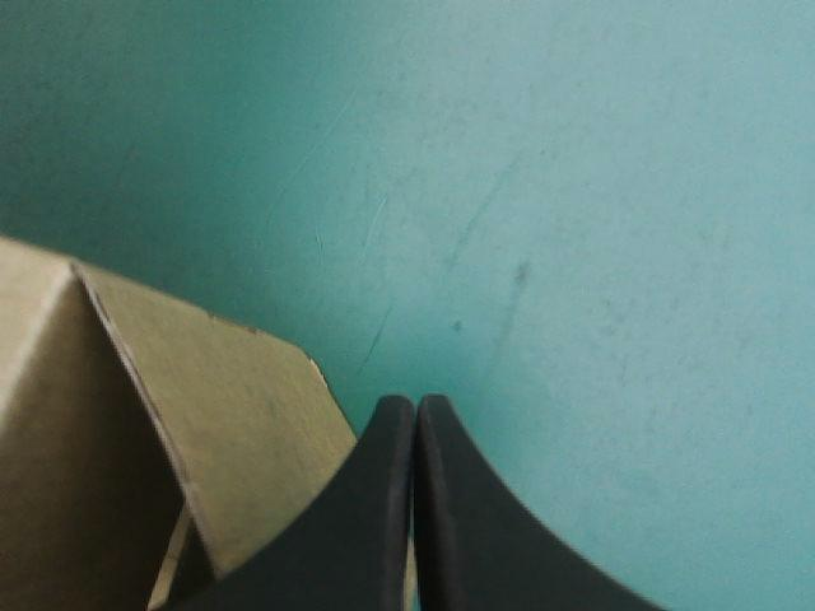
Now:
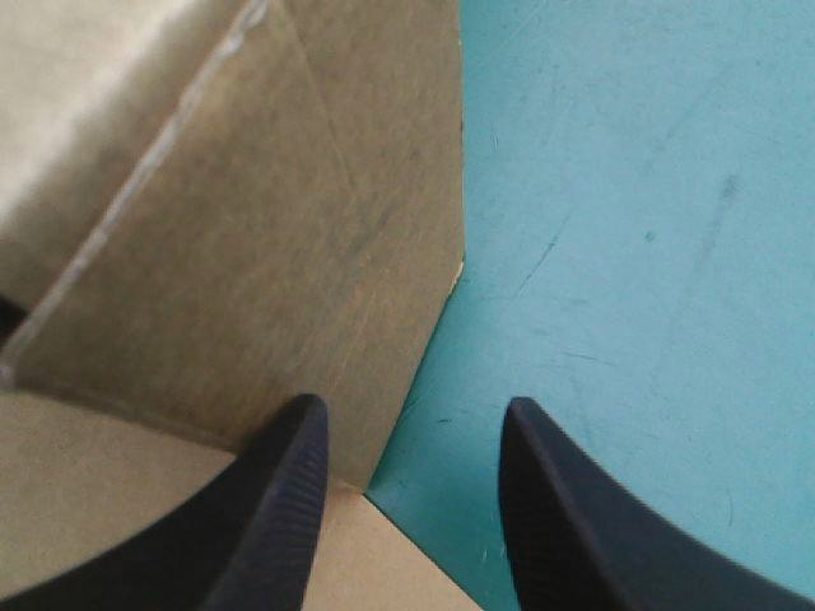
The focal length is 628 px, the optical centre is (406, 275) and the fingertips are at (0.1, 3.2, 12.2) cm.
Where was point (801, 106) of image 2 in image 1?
[581, 191]
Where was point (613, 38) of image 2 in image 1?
[416, 134]
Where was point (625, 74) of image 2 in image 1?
[429, 170]
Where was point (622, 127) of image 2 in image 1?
[430, 223]
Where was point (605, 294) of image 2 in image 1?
[425, 380]
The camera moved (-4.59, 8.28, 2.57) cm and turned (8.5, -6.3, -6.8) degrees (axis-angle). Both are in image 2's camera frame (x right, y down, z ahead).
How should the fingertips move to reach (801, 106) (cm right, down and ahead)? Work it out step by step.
In image 1: (581, 191)
Lens distortion: small
With the camera's turn undone = (581, 191) rotated by (-8.5, 6.3, 6.8) degrees = (660, 309)
Disparity in y = 309 − 106 = 203 px
Pixels from centre = 309 − 275 = 34 px
Depth = (focal length × move down − pixels from centre × move ahead) / disparity = (628 × 8.28 − 34 × 2.57) / 203 = (5199.84 − 87.38) / 203 = 5112.46 / 203 = 25.2 cm
Right of the camera ≈ 15.7 cm
Down from the camera ≈ -6.7 cm
From the fingertips = (right, down, depth) − fingertips = (15.7, -6.7, 25.2) − (0.1, 3.2, 12.2) = (15.6, -9.9, 13.0) cm
If I closed now, would that point be between the fingertips? no
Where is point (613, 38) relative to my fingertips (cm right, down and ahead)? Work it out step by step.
In image 1: (416, 134)
Lens distortion: small
With the camera's turn undone = (416, 134) rotated by (-8.5, 6.3, 6.8) degrees = (495, 235)
Disparity in y = 235 − 38 = 197 px
Pixels from centre = 235 − 275 = -40 px
Depth = (focal length × move down − pixels from centre × move ahead) / disparity = (628 × 8.28 − (-40) × 2.57) / 197 = (5199.84 − (-102.8)) / 197 = 5302.64 / 197 = 26.9 cm
Right of the camera = (x − centre x) × depth / focal length = (613 − 406) × 26.9 / 628 = 8.9 cm
Down from the camera = (y − centre y) × depth / focal length = (38 − 275) × 26.9 / 628 = -10.2 cm
From the fingertips = (right, down, depth) − fingertips = (8.9, -10.2, 26.9) − (0.1, 3.2, 12.2) = (8.8, -13.4, 14.7) cm
If I closed now, would that point be between the fingertips? no
